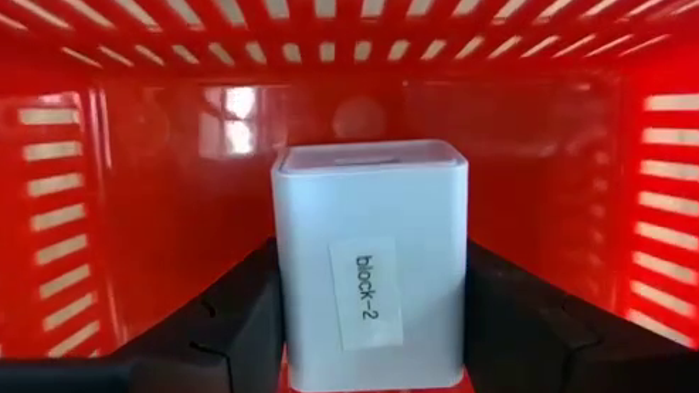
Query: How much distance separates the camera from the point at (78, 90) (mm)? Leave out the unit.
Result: 99
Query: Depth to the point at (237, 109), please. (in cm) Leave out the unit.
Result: 10.7
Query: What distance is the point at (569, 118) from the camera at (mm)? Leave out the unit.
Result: 111
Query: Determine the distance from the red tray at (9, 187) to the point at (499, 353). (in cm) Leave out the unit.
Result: 9.3
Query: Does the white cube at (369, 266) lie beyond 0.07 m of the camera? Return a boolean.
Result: true
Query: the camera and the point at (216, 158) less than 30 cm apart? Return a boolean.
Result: true
